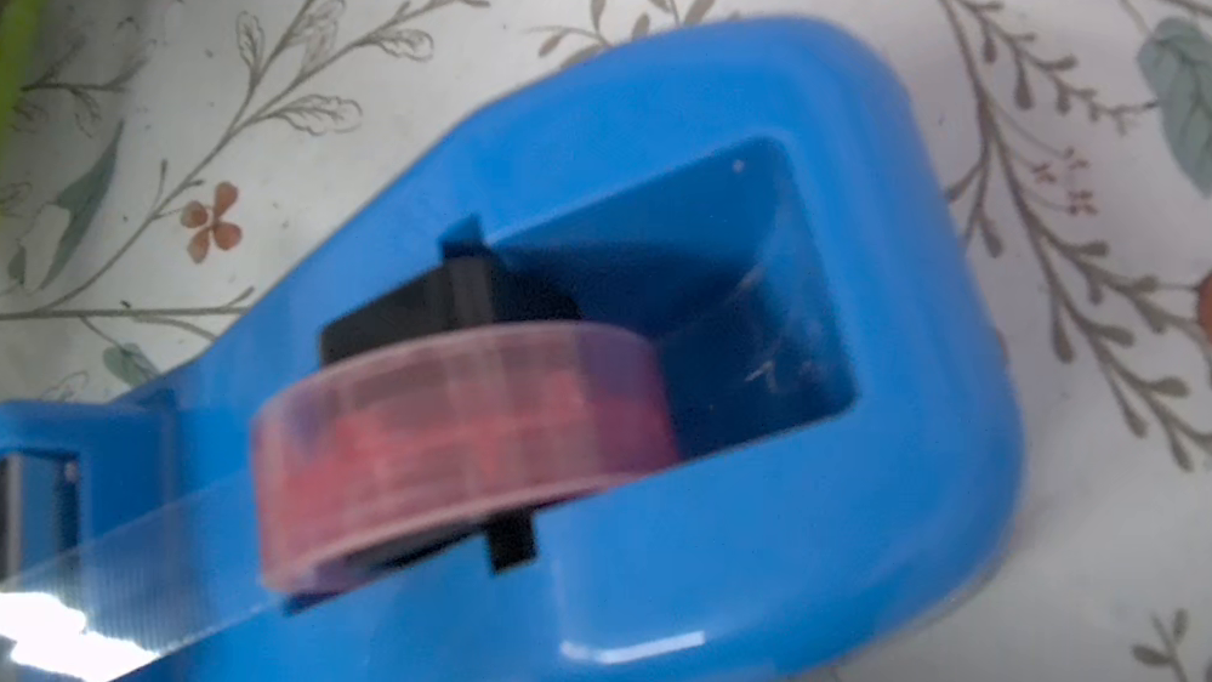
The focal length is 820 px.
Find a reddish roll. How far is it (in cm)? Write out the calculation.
Position in the image: (438, 432)
Edges: (258, 506), (655, 358)
Span in the image = √((655 - 258)² + (506 - 358)²) = 424 px
True span ≈ 4.4 cm
Depth = focal length · true span / span in the image = 820 · 4.4 / 424 = 8.5 cm
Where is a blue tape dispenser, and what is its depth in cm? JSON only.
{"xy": [673, 236], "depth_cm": 9.3}
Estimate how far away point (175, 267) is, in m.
0.148
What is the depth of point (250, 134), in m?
0.150
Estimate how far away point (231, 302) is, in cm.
14.3
